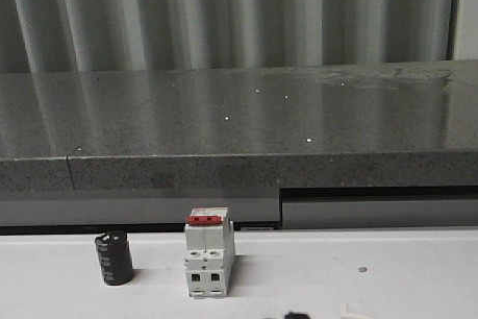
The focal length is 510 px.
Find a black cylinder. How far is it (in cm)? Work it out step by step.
Position in the image: (111, 244)
Opposite edges: (109, 231), (119, 283)
Size in pixels = √((119 − 109)² + (283 − 231)²) = 53 px
Real size ≈ 5.2 cm
Distance = focal length × real size ÷ size in pixels = 510 × 5.2 ÷ 53 = 50.0 cm
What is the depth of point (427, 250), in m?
0.544
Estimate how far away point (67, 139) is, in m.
0.627
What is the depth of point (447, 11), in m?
1.062
